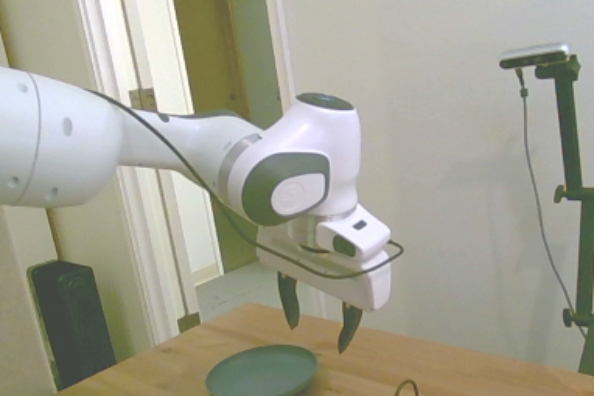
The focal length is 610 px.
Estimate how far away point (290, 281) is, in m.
0.842
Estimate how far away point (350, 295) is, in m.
0.771
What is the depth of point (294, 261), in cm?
80.9
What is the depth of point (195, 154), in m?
0.691
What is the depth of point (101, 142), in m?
0.494
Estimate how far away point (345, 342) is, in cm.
83.0
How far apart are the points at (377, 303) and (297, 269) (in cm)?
12.4
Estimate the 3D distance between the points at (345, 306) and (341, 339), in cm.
5.7
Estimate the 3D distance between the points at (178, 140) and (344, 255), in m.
0.233
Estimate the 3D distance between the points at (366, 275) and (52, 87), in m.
0.398
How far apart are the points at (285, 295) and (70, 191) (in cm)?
41.2
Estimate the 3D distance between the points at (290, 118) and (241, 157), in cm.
7.0
